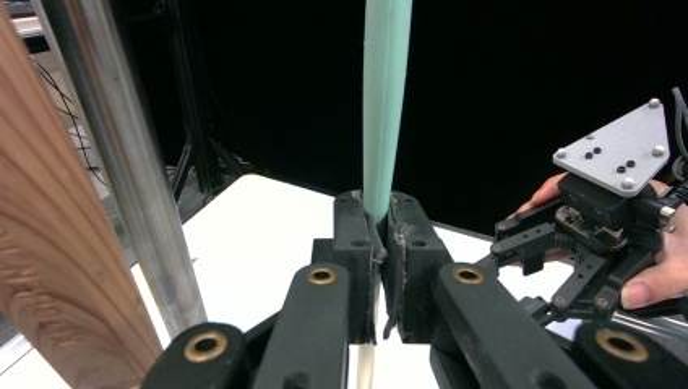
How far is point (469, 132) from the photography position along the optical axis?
3.433 feet

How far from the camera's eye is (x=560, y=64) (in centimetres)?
85.9

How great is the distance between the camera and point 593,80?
841 mm

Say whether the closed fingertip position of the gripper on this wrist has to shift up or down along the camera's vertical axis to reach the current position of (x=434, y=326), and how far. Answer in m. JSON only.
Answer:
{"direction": "down", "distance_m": 0.022}

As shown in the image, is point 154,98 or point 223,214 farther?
point 154,98

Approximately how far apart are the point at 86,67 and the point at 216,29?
1310 millimetres

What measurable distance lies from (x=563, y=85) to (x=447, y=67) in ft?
0.968

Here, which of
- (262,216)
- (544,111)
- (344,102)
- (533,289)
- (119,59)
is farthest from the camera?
(344,102)

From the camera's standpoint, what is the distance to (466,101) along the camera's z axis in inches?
39.54

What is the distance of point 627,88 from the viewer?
0.813m

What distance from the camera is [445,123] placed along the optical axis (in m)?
1.063

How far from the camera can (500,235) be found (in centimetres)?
27.9

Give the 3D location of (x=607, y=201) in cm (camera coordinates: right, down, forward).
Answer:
(17.0, 0.5, 22.6)

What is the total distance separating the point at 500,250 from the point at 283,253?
13.35 inches

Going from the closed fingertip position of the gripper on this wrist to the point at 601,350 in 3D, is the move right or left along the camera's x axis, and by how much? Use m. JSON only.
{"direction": "right", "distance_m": 0.030}

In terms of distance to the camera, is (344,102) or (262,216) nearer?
(262,216)

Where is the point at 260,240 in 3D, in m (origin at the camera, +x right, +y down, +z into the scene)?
(-0.131, 0.072, 0.550)

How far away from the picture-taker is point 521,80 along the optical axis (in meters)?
0.918

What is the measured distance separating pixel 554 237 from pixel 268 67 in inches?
45.29

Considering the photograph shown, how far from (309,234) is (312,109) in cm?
77.6

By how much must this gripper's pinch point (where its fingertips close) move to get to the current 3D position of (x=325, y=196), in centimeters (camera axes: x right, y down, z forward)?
(-4.4, -0.4, 52.7)

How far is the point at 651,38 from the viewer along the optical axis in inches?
29.74

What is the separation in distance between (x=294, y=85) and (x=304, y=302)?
123.4 cm

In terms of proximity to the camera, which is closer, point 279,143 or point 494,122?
point 494,122

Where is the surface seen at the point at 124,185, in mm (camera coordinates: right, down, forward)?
(-71, -3, 113)

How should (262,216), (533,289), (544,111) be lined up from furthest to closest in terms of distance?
(544,111), (262,216), (533,289)

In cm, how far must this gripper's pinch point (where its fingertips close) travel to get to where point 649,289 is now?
20.4
